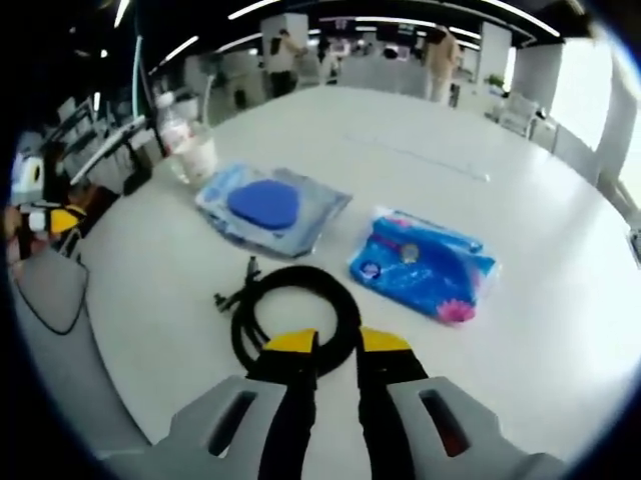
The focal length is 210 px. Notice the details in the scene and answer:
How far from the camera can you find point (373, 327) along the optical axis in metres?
0.16

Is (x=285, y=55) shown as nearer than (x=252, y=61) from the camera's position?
Yes

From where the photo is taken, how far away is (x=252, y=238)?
216mm

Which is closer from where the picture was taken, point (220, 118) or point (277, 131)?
point (277, 131)

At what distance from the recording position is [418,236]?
18.9 cm

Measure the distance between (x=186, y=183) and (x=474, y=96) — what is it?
3.23m

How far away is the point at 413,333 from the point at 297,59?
3235 mm

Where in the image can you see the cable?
[293, 315]

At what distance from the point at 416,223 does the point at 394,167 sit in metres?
0.13

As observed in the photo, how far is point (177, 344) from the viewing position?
0.479 feet

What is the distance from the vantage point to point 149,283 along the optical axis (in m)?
0.19

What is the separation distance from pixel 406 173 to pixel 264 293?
264mm

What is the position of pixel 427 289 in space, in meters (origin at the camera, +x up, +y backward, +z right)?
(-0.049, -0.173, 0.088)

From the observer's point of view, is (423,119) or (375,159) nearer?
(375,159)

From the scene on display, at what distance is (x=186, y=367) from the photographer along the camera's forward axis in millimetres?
132

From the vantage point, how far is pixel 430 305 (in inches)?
6.44

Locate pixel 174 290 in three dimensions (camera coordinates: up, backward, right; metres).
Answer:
(-0.062, -0.185, -0.172)

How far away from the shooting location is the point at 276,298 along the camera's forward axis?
183 mm
